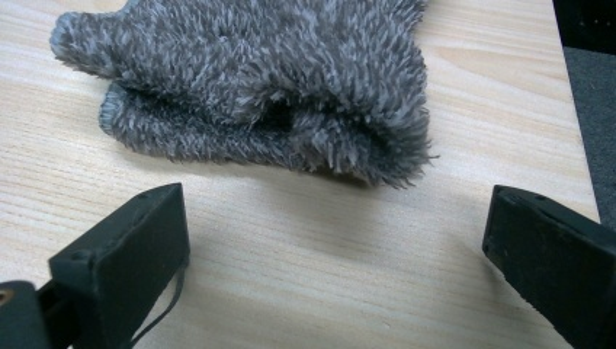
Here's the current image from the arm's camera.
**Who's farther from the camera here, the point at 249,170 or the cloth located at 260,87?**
The point at 249,170.

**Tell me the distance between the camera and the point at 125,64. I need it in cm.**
10.1 centimeters.

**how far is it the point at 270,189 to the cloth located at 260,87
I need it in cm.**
3.7 centimeters.

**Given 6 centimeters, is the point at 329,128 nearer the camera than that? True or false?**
False.

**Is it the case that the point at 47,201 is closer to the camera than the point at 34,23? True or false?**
True.

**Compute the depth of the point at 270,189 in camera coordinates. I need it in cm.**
10.8 centimeters.

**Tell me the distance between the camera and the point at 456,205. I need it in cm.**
10.7 centimeters.

